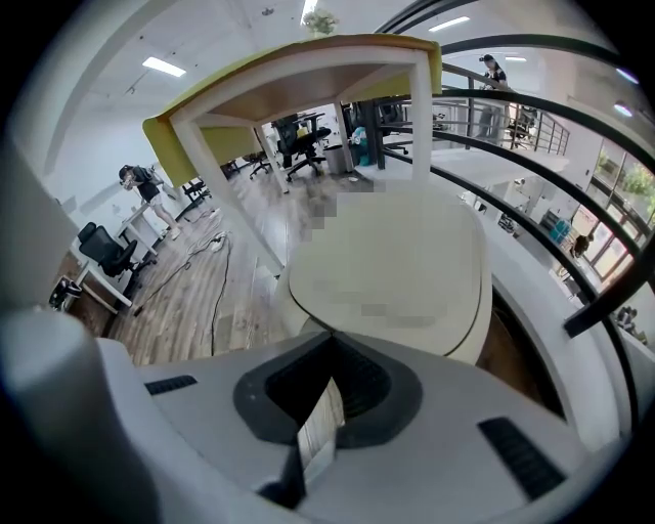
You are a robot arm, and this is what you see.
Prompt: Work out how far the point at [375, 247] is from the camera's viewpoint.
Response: 15.4 centimetres

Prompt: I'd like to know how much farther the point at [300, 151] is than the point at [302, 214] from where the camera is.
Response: 52.2 centimetres

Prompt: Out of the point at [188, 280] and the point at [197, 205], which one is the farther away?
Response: the point at [197, 205]

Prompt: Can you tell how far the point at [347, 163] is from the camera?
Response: 142.6 centimetres

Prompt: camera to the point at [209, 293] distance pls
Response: 78.5 centimetres

